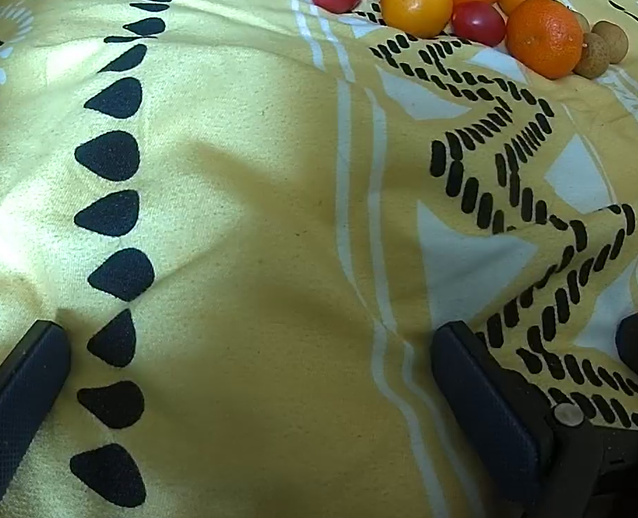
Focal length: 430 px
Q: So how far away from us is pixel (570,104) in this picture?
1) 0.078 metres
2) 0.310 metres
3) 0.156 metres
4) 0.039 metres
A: 3) 0.156 metres
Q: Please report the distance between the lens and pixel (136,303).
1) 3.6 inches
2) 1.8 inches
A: 1) 3.6 inches
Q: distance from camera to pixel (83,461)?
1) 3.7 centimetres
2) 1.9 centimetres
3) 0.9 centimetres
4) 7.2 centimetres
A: 4) 7.2 centimetres
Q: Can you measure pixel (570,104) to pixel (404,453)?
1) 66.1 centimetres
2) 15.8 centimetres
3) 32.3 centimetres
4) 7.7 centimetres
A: 2) 15.8 centimetres
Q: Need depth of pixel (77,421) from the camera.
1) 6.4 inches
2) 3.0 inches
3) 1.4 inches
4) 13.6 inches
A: 2) 3.0 inches
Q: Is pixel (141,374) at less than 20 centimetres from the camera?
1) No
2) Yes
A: 2) Yes
